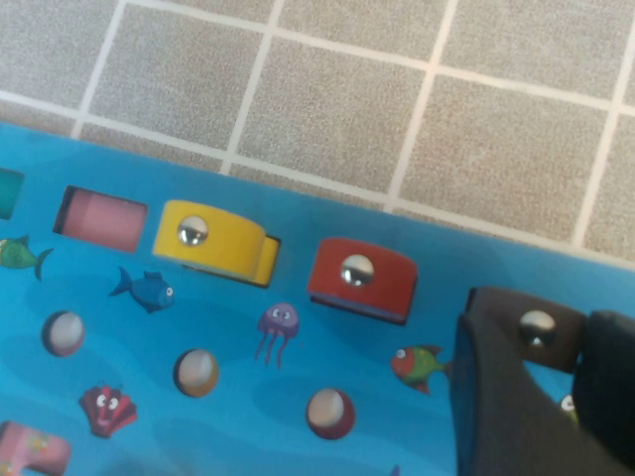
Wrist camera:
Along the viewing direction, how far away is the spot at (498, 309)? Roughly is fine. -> Approximately 131 millimeters
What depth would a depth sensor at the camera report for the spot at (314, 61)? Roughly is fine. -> Approximately 171 millimeters
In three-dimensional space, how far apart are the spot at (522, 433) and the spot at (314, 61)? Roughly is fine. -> Approximately 127 millimeters
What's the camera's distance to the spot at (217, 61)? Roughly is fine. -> Approximately 176 millimeters
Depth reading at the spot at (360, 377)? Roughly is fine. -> Approximately 150 millimeters
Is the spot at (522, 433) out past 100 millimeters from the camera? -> Nope
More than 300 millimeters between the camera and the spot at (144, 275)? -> Nope
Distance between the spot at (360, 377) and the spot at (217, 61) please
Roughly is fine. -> Approximately 99 millimeters
